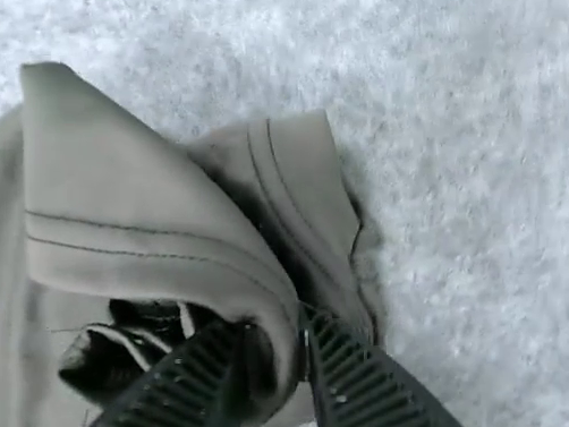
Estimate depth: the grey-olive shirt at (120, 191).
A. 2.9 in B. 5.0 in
B

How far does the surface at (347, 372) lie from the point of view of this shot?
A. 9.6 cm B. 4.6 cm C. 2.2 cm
A

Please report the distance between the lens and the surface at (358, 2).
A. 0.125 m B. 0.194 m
B

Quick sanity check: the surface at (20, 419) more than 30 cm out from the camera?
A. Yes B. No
B

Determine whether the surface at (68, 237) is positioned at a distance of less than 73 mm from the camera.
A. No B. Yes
A

